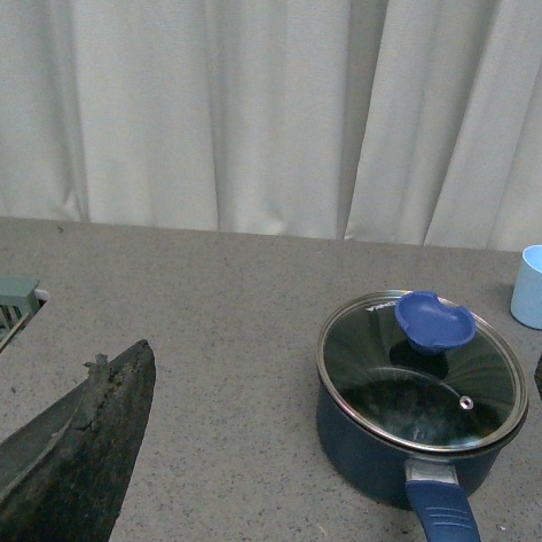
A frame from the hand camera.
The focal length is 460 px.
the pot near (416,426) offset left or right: 3 in to the right
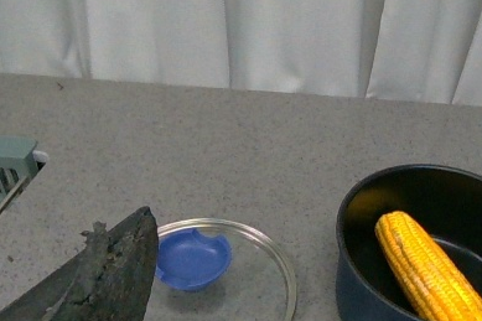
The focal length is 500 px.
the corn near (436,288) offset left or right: 3 in to the right
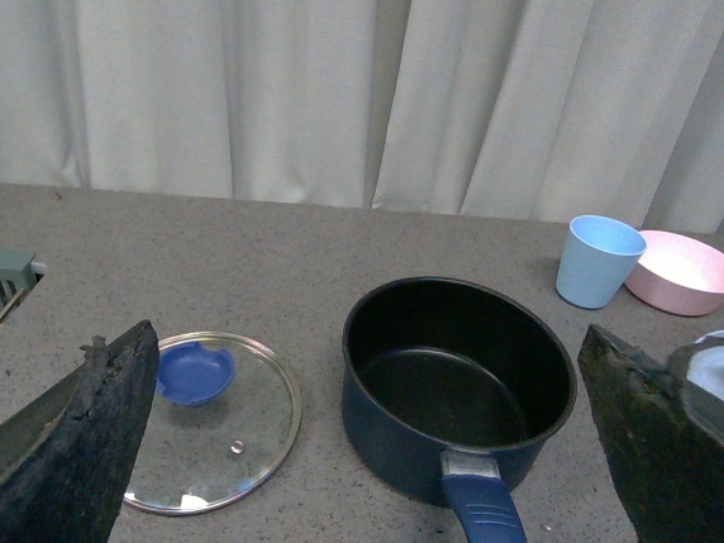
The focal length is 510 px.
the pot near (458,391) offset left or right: 4 in to the right
